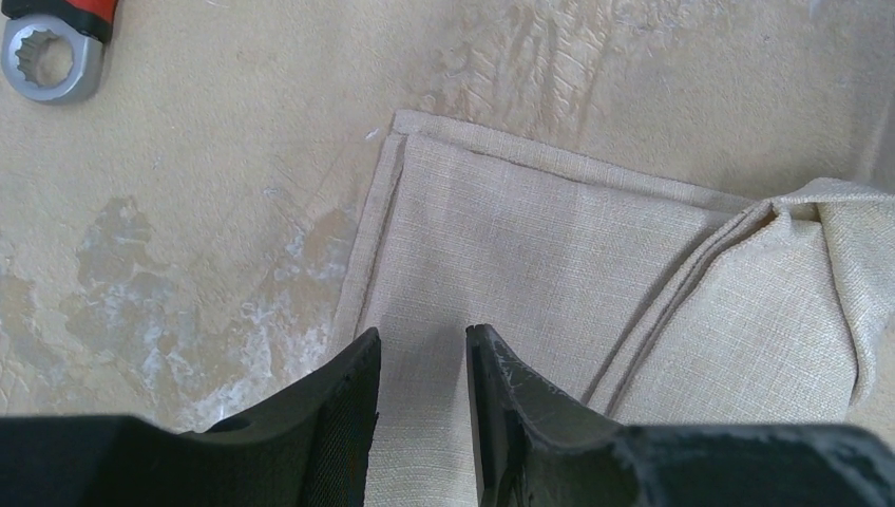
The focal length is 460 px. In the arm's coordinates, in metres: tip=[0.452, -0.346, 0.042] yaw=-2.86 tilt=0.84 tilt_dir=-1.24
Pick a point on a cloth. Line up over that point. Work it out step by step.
Cloth: pixel (691, 300)
Spot straight below the gripper: (435, 327)
Offset right in the picture ≈ 0.091 m
Offset up in the picture ≈ 0.011 m
Picture right, in the arm's axes = (cos(yaw), sin(yaw)) = (cos(-2.86), sin(-2.86)) = (-0.961, -0.278)
Picture up, in the arm's axes = (-sin(yaw), cos(yaw)) = (0.278, -0.961)
Move = offset right × picture right + offset up × picture up = 0.091 × (-0.961, -0.278) + 0.011 × (0.278, -0.961) = (-0.084, -0.036) m
Target = tip + move = (0.452, -0.346) + (-0.084, -0.036) = (0.368, -0.382) m
Distance to move = √((-0.084)² + (-0.036)²) = 0.091 m
Already lined up (within 0.02 m)? 0.091 ≥ 0.02, so no
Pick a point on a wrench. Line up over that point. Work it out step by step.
Wrench: pixel (88, 36)
Spot straight below the gripper: (435, 327)
Offset right in the picture ≈ -0.125 m
Offset up in the picture ≈ 0.104 m
Picture right, in the arm's axes = (cos(yaw), sin(yaw)) = (cos(-2.86), sin(-2.86)) = (-0.961, -0.278)
Picture up, in the arm's axes = (-sin(yaw), cos(yaw)) = (0.278, -0.961)
Move = offset right × picture right + offset up × picture up = -0.125 × (-0.961, -0.278) + 0.104 × (0.278, -0.961) = (0.149, -0.065) m
Target = tip + move = (0.452, -0.346) + (0.149, -0.065) = (0.601, -0.411) m
Distance to move = √(0.149² + (-0.065)²) = 0.163 m
Already lined up (within 0.02 m)? 0.163 ≥ 0.02, so no
